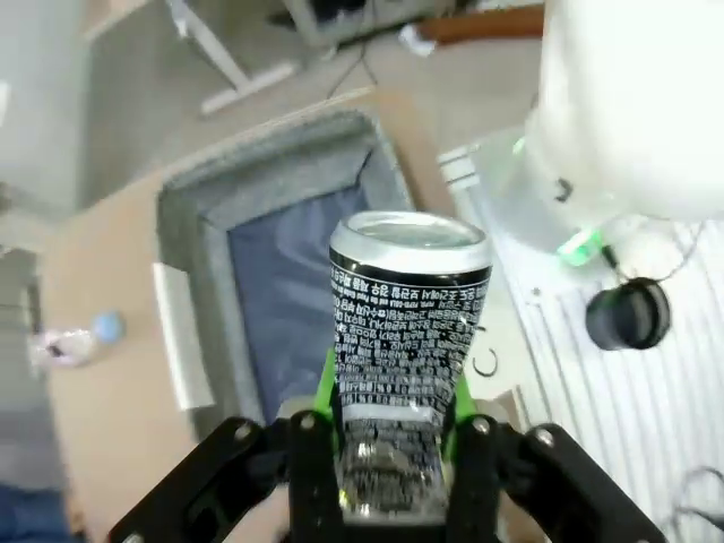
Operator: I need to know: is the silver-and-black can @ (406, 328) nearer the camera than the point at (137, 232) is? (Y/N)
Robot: Y
